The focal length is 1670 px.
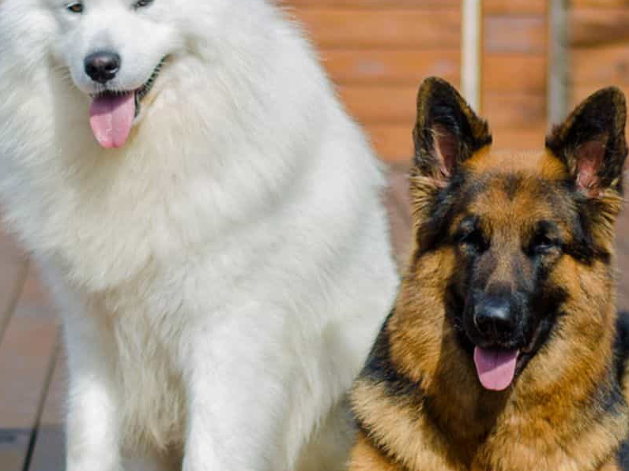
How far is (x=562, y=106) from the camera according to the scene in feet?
29.1

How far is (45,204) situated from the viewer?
368cm

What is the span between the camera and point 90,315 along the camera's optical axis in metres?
3.72

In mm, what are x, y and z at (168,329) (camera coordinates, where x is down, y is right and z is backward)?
(205, -317, -3648)

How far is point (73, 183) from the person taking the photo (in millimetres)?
3665

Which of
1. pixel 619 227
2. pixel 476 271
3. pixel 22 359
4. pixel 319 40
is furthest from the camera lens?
pixel 319 40

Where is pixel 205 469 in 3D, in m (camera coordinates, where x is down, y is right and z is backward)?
(0.50, -0.24, -3.61)

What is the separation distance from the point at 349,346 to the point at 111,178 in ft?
2.28

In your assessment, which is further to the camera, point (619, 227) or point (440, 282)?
point (619, 227)

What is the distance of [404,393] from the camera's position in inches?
135

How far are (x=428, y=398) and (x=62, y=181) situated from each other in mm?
942

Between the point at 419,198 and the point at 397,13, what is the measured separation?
5268 mm

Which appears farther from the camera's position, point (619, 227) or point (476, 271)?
point (619, 227)

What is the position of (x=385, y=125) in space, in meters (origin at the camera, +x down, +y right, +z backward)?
(-0.57, 0.36, -8.56)

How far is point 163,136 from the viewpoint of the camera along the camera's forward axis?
3622mm

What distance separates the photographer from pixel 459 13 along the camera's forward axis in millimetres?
8569

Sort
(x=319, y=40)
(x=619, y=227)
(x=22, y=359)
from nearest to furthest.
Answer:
(x=22, y=359)
(x=619, y=227)
(x=319, y=40)

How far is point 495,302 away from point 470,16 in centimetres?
645

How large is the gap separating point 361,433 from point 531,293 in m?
0.52

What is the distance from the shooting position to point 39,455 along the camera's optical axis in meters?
4.38

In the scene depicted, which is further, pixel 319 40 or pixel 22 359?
pixel 319 40

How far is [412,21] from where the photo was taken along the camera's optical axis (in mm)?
8567

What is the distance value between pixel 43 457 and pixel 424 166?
1525 millimetres
